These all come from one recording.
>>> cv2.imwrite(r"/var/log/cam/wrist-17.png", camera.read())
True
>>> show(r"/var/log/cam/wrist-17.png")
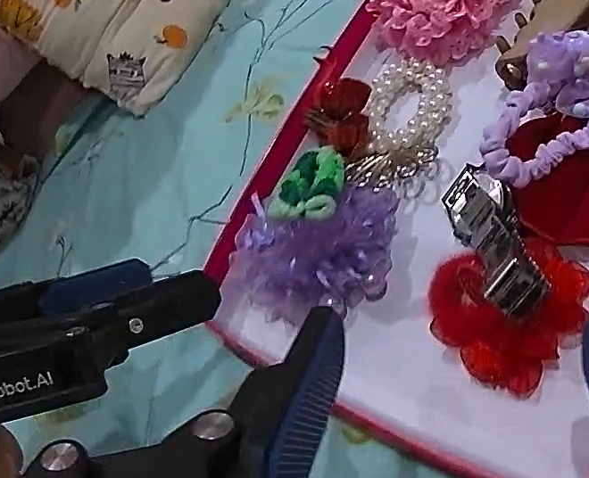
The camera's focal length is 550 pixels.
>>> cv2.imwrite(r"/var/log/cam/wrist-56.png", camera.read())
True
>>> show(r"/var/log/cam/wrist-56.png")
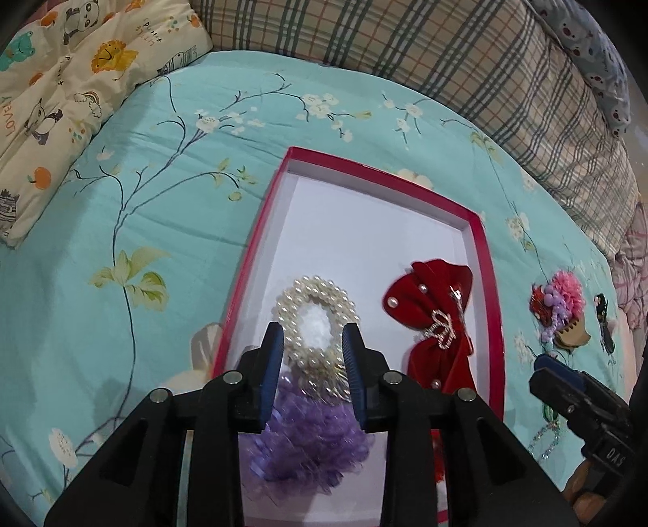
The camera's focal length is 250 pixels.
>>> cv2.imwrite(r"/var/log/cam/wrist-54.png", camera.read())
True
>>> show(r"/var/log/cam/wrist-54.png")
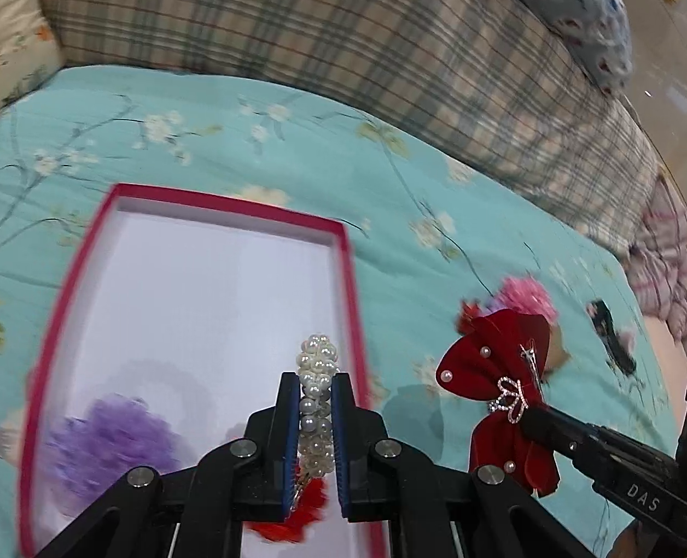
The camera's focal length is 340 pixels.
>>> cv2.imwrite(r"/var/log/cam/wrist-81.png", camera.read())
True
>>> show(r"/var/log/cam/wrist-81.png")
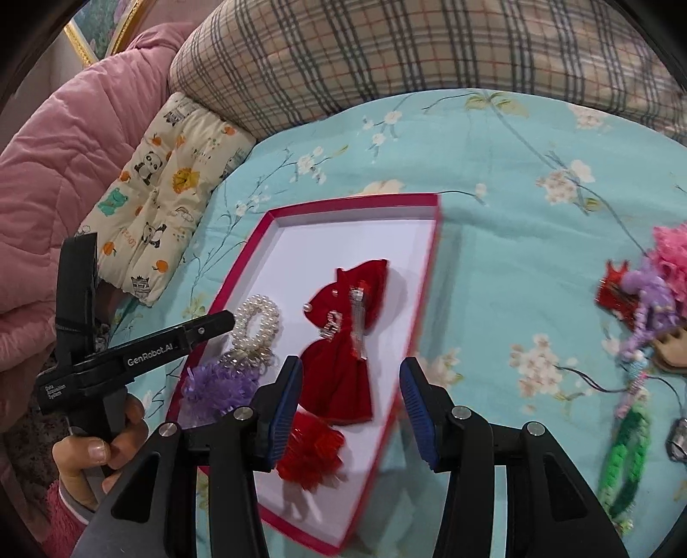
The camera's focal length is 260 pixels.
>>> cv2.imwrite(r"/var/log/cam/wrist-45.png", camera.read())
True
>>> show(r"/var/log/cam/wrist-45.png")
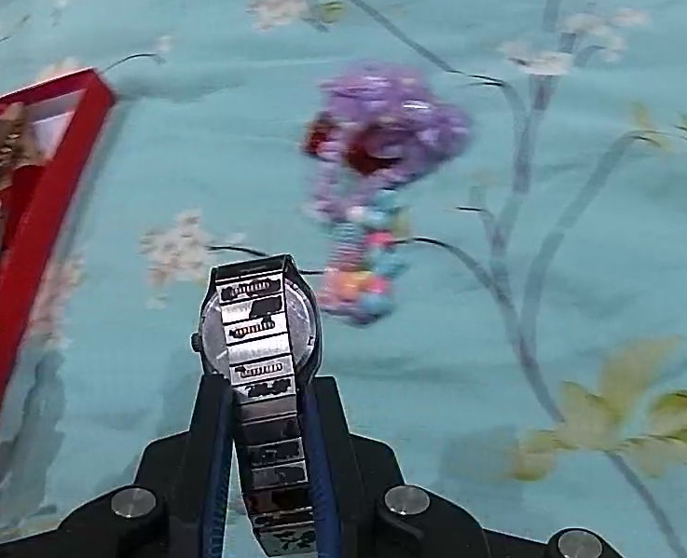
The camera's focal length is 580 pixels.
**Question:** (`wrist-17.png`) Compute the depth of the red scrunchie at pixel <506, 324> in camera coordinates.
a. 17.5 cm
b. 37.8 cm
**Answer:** a. 17.5 cm

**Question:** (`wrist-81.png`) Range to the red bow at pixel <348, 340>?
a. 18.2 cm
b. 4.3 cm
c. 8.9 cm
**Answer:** a. 18.2 cm

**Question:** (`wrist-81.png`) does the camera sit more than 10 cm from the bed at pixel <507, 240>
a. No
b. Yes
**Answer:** b. Yes

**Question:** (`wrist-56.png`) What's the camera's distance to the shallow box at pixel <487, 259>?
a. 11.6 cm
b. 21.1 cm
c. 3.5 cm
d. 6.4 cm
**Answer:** b. 21.1 cm

